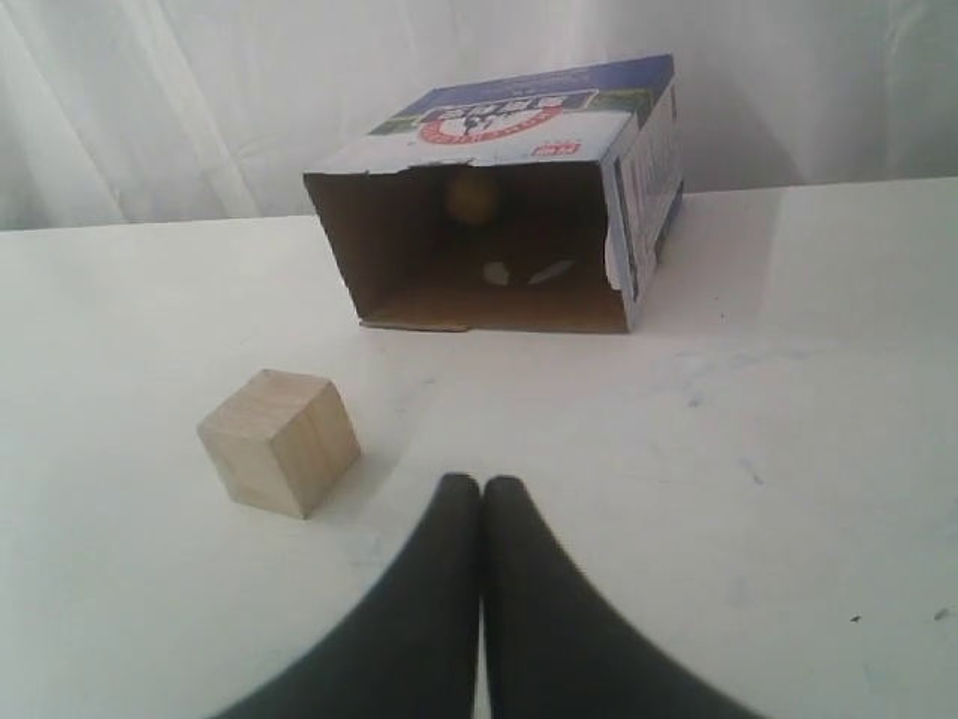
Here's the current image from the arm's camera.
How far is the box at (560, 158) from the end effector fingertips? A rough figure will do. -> Around 39 cm to the box at (560, 158).
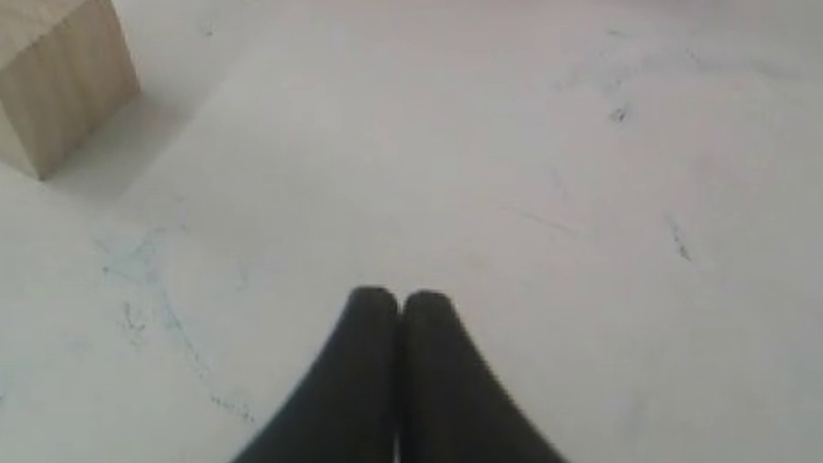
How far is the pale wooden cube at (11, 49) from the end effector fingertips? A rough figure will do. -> Around 26 cm to the pale wooden cube at (11, 49).
